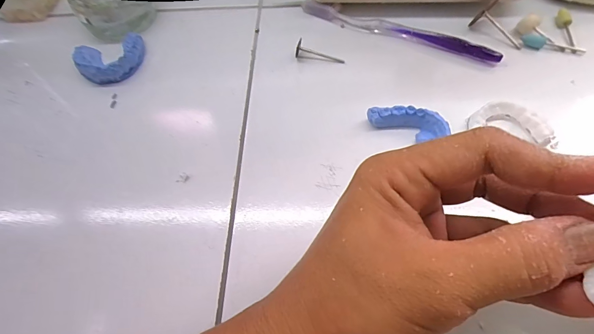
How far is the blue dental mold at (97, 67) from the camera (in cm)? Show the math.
Edges: (74, 65), (145, 47)
Actual size ≈ 6.8 cm
Apparent size = √((145 − 74)² + (65 − 47)²) = 73 px
Focal length ≈ 340 px
Depth = focal length × actual size ÷ apparent size = 340 × 6.8 ÷ 73 = 31.7 cm
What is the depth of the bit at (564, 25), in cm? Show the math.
Edges: (566, 8), (571, 46)
Actual size ≈ 3.3 cm
Apparent size = √((571 − 566)² + (46 − 8)²) = 38 px
Depth = focal length × actual size ÷ apparent size = 340 × 3.3 ÷ 38 = 29.5 cm
